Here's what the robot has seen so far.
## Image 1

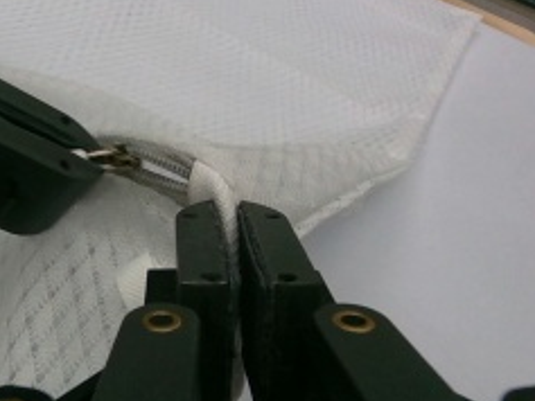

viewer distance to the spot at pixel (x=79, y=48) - 10.0 in
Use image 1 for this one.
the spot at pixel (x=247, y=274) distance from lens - 3.5 in
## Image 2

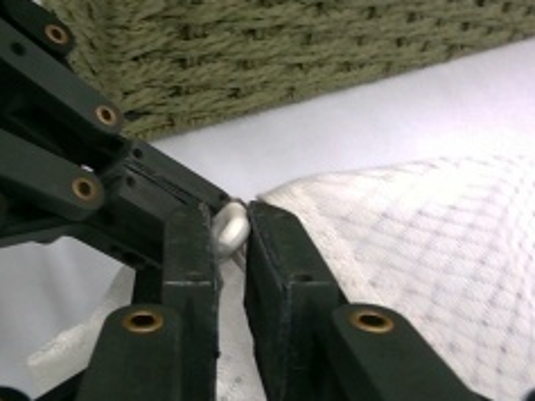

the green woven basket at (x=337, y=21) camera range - 8.1 in
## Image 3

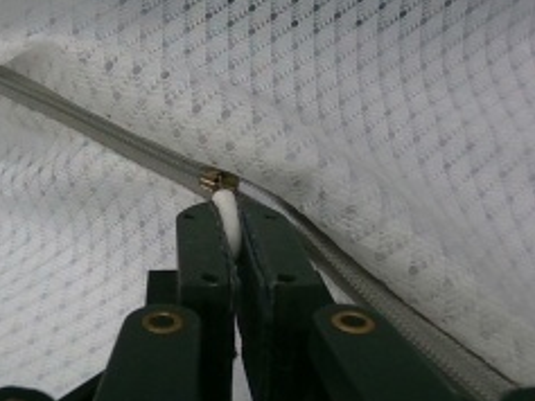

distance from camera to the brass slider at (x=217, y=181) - 5.0 in
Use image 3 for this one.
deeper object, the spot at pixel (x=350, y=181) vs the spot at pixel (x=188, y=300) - the spot at pixel (x=350, y=181)
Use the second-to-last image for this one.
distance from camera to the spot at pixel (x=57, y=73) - 3.4 in
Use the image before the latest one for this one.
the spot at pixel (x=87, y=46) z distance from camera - 7.0 in
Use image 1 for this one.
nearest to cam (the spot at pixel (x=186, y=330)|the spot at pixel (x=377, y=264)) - the spot at pixel (x=186, y=330)
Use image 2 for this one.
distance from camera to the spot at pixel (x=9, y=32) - 3.2 in
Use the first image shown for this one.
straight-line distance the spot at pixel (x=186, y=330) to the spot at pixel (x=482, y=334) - 7.3 in
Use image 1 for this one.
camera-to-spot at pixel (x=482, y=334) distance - 8.6 in
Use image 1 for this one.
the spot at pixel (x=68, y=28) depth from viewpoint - 10.3 in
